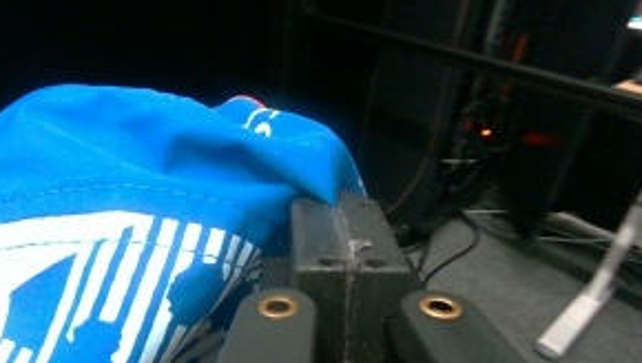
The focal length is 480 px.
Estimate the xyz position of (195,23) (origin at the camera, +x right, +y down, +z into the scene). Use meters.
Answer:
(-0.336, -0.422, 1.286)

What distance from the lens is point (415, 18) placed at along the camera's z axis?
54.18 inches

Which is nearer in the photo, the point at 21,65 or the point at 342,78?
the point at 21,65

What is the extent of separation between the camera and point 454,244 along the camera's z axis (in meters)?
1.854

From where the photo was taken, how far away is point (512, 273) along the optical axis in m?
1.737

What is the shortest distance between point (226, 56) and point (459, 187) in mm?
1057

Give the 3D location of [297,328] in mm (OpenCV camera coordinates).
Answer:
(-3, 21, 68)

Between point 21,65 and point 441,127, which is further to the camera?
point 441,127

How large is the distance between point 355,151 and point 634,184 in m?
0.978

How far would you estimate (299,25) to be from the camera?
56.36 inches

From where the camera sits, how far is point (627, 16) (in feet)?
4.339

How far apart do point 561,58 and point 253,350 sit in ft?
6.013

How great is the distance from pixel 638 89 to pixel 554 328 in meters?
0.719

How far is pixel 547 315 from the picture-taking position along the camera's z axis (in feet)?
5.114

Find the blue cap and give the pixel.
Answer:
(91, 266)

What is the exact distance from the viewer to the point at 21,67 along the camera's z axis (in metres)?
1.040

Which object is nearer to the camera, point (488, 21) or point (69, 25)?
point (69, 25)

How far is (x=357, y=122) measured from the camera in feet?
5.167
